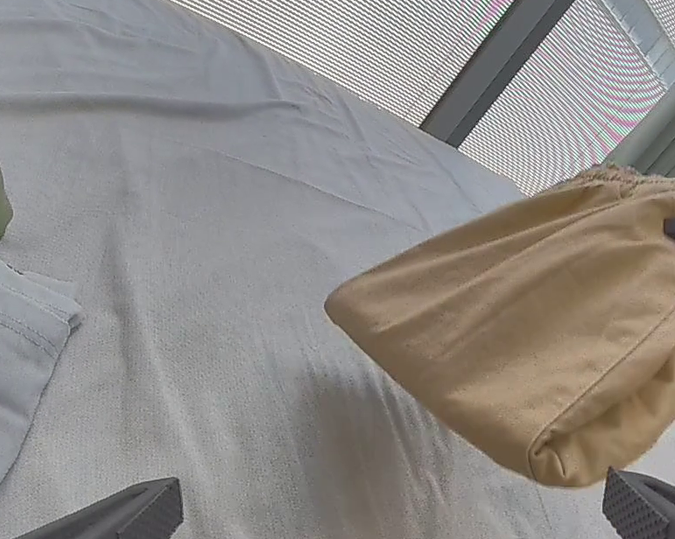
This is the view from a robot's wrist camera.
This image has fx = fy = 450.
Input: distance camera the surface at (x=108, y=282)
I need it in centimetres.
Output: ~33.0cm
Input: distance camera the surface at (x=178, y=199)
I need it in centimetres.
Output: ~44.6cm
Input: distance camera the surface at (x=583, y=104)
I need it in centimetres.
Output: ~150.1cm
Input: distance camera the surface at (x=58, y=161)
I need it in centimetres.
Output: ~38.3cm
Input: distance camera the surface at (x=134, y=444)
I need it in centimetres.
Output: ~25.8cm
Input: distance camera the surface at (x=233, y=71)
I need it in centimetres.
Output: ~80.5cm
